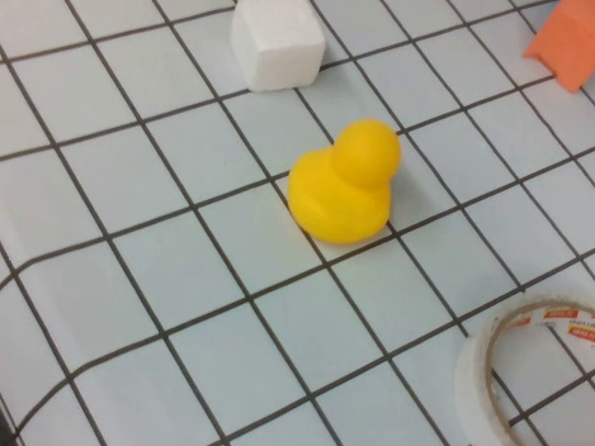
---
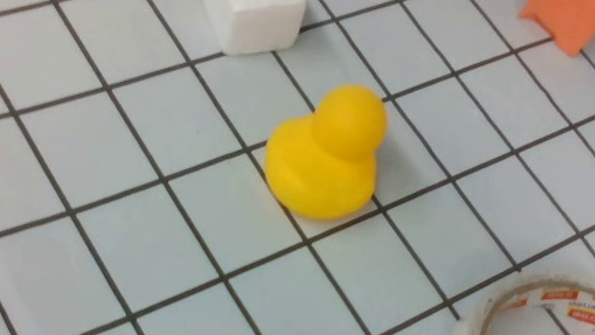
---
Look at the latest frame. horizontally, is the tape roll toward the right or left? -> right
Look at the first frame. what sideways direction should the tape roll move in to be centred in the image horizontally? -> left
